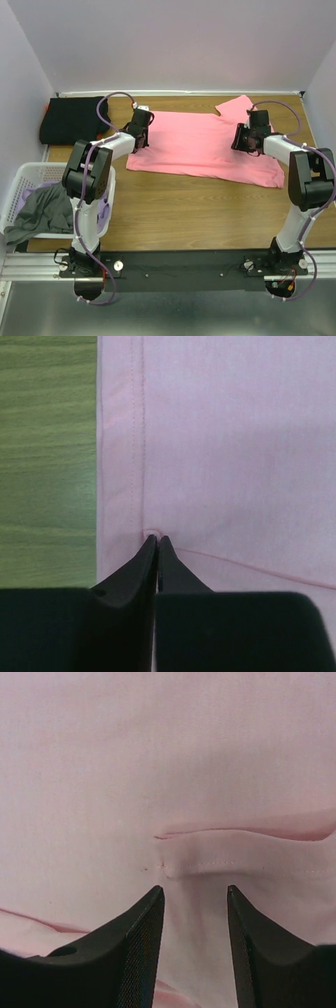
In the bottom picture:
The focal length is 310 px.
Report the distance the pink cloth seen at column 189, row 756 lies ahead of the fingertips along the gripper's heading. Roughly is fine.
6 centimeters
